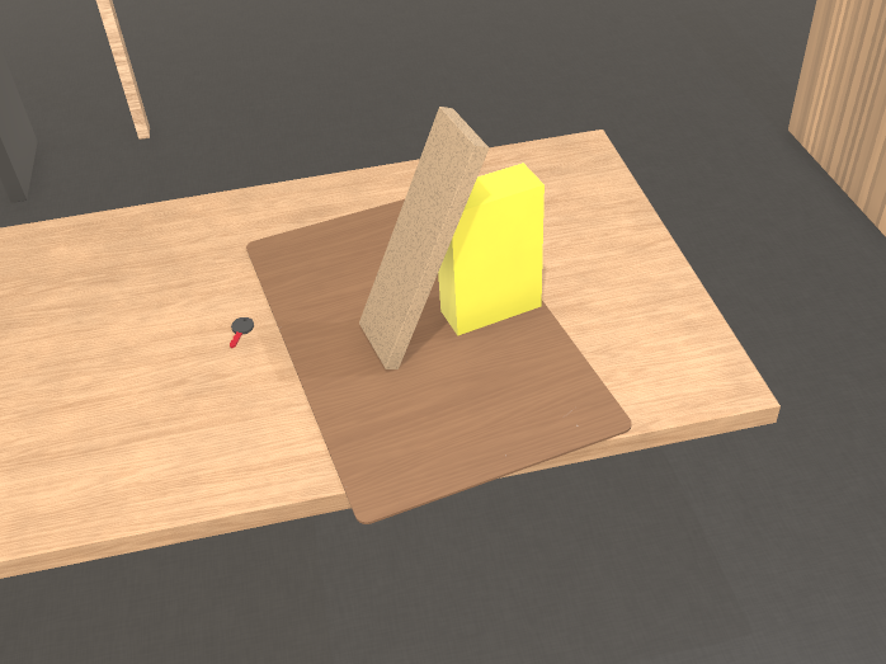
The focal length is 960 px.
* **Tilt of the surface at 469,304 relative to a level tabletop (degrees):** 90°
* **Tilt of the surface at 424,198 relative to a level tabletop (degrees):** 65°
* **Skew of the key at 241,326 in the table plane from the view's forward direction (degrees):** 16°
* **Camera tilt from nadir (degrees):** 47°
